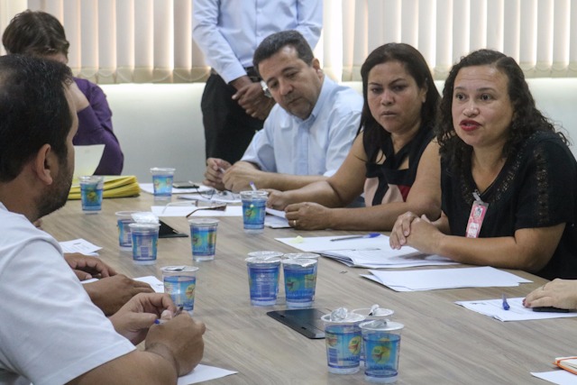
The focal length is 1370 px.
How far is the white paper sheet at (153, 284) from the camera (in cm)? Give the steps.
Edges: (137, 277), (163, 292)
True size: about 7.3 cm
Apparent size = sqrt((163 - 137)^2 + (292 - 277)^2) = 30 px
Distance = focal length * true size / apparent size = 1370 * 7.3 / 30 = 333.4 cm
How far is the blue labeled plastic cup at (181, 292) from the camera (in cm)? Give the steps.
Edges: (186, 265), (186, 311)
True size: about 9.4 cm
Apparent size = 311 - 265 = 46 px
Distance = focal length * true size / apparent size = 1370 * 9.4 / 46 = 280.0 cm
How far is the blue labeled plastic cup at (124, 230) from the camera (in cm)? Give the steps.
Edges: (124, 211), (124, 250)
True size: about 11.4 cm
Apparent size = 250 - 211 = 39 px
Distance = focal length * true size / apparent size = 1370 * 11.4 / 39 = 400.5 cm
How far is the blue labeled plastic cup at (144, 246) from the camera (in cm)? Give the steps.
Edges: (144, 223), (144, 264)
True size: about 11.0 cm
Apparent size = 264 - 223 = 41 px
Distance = focal length * true size / apparent size = 1370 * 11.0 / 41 = 367.6 cm
